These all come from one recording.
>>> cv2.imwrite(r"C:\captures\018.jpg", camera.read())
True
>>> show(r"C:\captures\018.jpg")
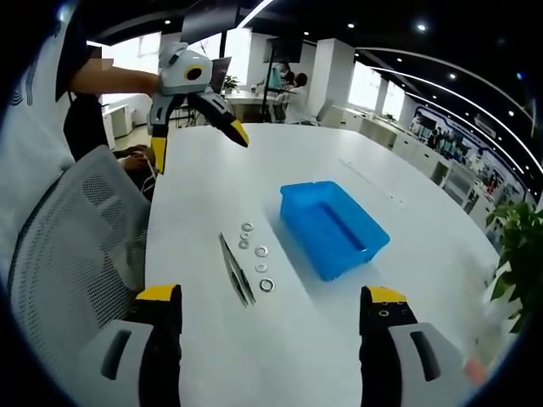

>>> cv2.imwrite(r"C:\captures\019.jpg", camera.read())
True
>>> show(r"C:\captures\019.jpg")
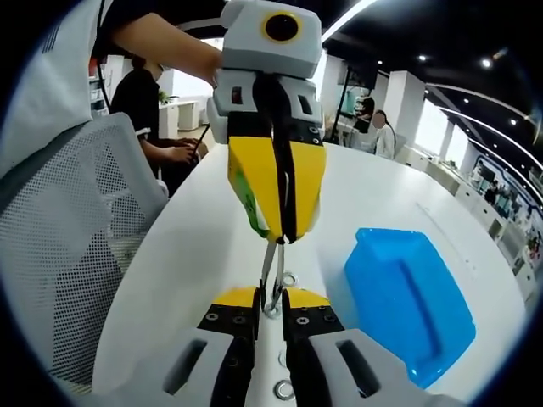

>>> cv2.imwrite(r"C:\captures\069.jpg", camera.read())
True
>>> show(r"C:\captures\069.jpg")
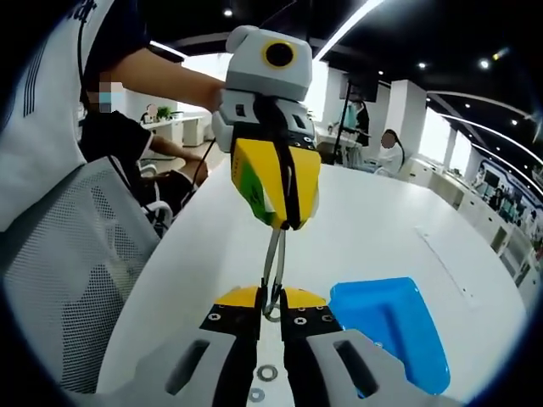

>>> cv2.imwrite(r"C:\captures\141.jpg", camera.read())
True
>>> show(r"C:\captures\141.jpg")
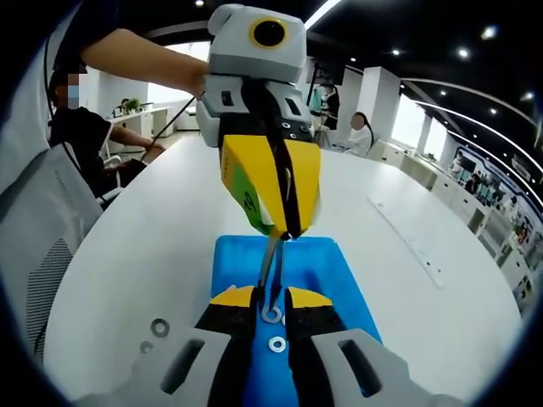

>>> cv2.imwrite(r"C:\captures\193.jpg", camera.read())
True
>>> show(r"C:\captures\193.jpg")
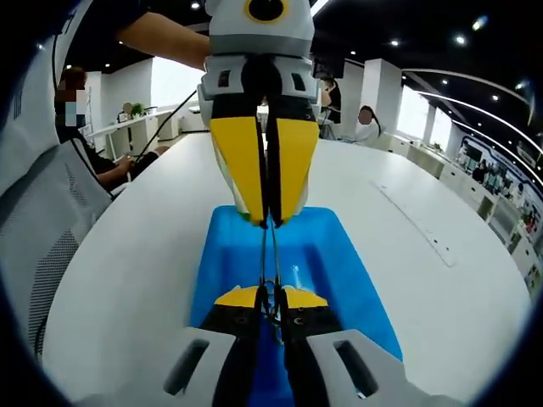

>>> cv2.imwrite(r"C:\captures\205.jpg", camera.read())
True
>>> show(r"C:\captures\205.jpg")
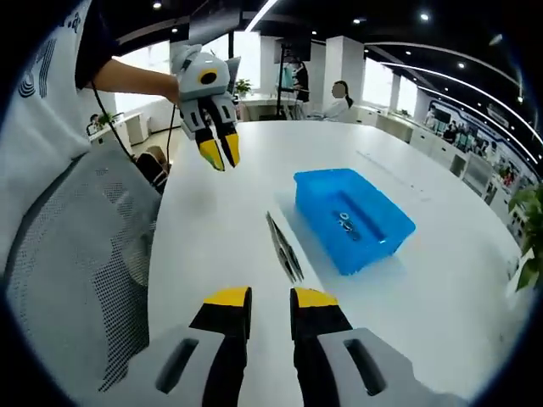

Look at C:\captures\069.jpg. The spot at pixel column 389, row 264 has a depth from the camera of 10.4 inches.
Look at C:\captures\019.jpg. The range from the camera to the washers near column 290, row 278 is 6.8 inches.
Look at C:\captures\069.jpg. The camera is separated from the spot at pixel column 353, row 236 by 12.9 inches.
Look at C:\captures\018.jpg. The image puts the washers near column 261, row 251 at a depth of 10.3 inches.
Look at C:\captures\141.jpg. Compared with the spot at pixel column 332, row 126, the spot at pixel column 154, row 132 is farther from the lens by 35.2 inches.
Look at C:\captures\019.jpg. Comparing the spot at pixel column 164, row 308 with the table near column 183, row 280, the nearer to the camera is the spot at pixel column 164, row 308.
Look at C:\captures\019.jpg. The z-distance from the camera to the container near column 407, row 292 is 6.2 inches.
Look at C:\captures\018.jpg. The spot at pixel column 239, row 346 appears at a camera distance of 5.9 inches.
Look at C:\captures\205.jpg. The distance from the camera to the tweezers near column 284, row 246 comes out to 9.2 inches.
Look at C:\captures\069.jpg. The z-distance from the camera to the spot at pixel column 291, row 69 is 4.9 inches.
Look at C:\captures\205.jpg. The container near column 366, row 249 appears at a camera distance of 6.5 inches.
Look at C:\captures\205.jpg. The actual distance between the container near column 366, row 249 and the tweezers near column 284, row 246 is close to 4.3 inches.
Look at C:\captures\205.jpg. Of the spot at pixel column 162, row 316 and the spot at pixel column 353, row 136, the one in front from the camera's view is the spot at pixel column 162, row 316.
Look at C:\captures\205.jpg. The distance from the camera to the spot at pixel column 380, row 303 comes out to 6.4 inches.
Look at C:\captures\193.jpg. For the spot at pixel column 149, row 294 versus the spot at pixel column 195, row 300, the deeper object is the spot at pixel column 149, row 294.
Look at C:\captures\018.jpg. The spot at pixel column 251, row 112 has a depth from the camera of 91.9 inches.
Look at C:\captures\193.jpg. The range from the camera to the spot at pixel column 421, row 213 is 12.2 inches.
